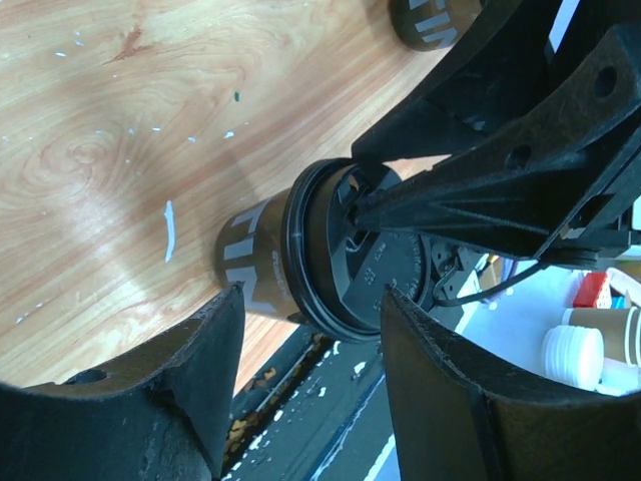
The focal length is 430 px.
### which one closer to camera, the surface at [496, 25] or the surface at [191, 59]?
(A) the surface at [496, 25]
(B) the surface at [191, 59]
(A)

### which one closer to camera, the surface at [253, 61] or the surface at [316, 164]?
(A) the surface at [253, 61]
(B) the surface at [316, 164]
(B)

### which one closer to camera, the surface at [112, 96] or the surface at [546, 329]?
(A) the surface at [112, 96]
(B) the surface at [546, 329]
(A)

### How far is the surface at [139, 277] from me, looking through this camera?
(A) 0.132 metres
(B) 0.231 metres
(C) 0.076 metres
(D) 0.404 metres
(B)

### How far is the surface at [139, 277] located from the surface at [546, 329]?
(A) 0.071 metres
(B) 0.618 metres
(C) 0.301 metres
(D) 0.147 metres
(B)

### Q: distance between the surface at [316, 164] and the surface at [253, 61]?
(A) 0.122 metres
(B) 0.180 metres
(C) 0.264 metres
(A)

